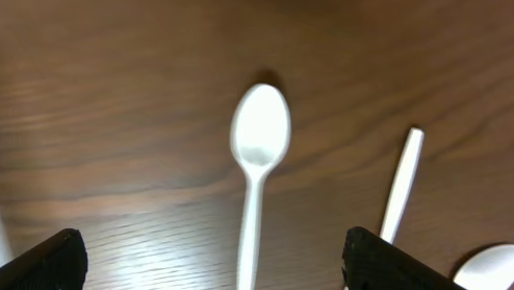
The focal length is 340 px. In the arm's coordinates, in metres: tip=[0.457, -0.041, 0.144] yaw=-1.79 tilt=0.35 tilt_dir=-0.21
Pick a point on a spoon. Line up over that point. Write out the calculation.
Spoon: at (260, 122)
Spot straight below the gripper: (209, 163)
Offset right in the picture ≈ 0.035 m
Offset up in the picture ≈ 0.031 m
Picture right, in the arm's axes = (cos(yaw), sin(yaw)) = (cos(-1.79), sin(-1.79)) = (-0.217, -0.976)
Picture up, in the arm's axes = (-sin(yaw), cos(yaw)) = (0.976, -0.217)
Move = offset right * picture right + offset up * picture up = 0.035 * (-0.217, -0.976) + 0.031 * (0.976, -0.217) = (0.023, -0.041) m
Target = tip + move = (0.457, -0.041) + (0.023, -0.041) = (0.480, -0.082) m
Distance to move = sqrt(0.023^2 + (-0.041)^2) = 0.047 m
Lined up before the move (within 0.02 m)? 0.047 >= 0.02, so no
